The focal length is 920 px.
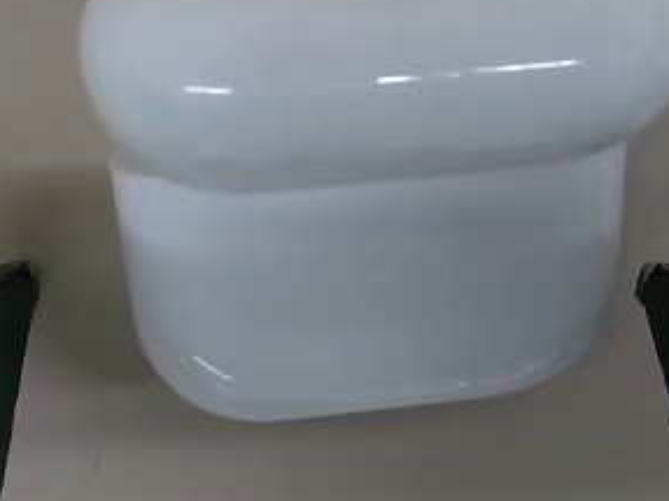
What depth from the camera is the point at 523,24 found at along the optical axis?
2.74 inches

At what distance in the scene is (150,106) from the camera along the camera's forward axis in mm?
69

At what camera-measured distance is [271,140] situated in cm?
7.0

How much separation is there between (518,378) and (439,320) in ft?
0.038

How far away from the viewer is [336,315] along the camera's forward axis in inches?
3.49

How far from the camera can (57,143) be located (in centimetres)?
9.4

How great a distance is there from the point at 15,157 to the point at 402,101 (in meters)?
0.045

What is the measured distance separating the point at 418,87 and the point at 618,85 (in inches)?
0.61

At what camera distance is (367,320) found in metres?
0.089

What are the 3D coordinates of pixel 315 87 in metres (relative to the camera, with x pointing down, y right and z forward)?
(-0.012, -0.002, 0.069)

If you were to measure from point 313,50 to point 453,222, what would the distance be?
25 mm

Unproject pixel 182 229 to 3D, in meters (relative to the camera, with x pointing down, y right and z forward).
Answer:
(-0.002, -0.014, 0.082)

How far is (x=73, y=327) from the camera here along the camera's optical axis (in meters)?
0.100

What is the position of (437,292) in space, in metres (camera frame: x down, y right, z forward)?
(0.004, 0.010, 0.090)

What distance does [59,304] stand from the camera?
0.324ft

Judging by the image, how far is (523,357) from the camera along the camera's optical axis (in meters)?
0.095

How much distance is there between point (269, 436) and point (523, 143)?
0.149ft

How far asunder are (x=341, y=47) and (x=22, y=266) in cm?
4.7
